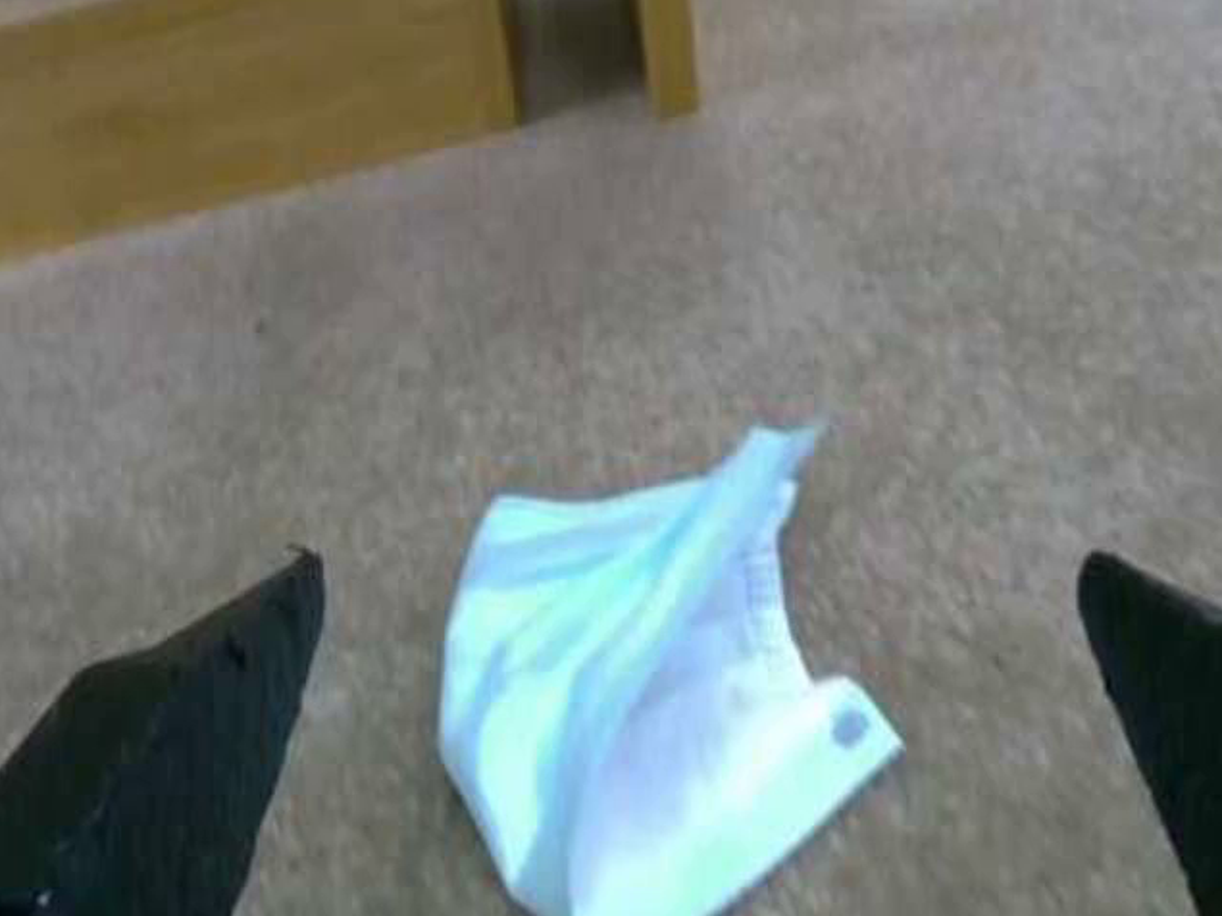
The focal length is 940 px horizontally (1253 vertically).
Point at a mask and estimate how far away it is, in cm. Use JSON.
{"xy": [651, 691], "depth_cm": 20.8}
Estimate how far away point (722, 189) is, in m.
0.433
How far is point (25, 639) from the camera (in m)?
0.288
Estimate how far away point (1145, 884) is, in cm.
17.3
